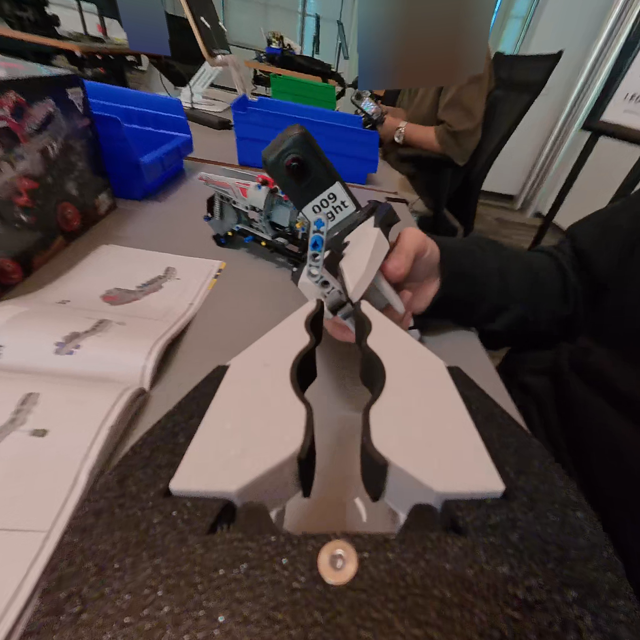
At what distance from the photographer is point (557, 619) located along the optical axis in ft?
0.131

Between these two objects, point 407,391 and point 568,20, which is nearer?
point 407,391

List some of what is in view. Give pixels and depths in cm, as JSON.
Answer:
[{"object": "open instruction booklet", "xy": [77, 328], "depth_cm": 24.9}, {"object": "partly built model", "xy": [254, 210], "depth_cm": 37.4}, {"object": "grey angled Lego beam", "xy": [316, 269], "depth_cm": 15.9}, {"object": "person", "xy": [435, 126], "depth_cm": 105.6}, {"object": "Lego box", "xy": [14, 185], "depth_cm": 29.6}]

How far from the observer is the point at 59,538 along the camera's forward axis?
155 mm

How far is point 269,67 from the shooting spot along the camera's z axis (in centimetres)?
234.2

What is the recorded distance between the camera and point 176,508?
61mm

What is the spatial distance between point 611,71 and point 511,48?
415.8 cm

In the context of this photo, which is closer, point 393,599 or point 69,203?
point 393,599

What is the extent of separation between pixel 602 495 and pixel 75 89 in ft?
1.912

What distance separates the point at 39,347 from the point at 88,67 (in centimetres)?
352.9

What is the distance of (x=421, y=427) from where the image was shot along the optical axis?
74mm

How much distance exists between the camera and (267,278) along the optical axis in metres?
0.370

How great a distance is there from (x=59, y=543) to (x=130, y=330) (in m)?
0.142

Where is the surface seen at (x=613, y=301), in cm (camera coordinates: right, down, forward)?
(25.4, -1.4, 26.6)

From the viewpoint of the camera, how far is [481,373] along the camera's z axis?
290mm

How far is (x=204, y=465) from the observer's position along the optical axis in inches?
2.69

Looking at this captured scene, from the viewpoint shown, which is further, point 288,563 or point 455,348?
point 455,348

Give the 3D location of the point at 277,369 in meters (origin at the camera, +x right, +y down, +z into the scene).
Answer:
(-0.012, 0.015, 0.095)
